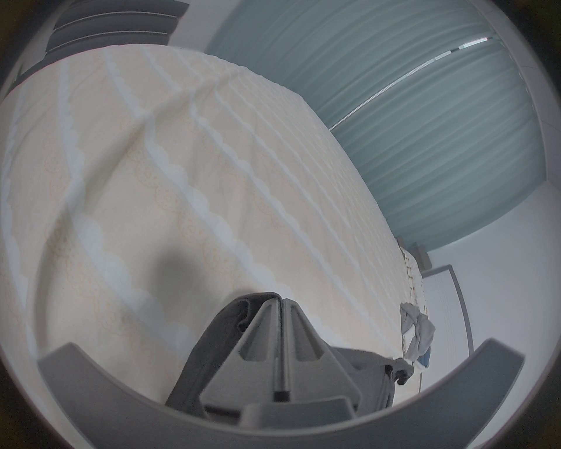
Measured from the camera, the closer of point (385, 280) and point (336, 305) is point (336, 305).
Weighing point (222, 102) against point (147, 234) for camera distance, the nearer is point (147, 234).
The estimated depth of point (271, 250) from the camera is 0.141 meters.
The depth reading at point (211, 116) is 0.158 meters.
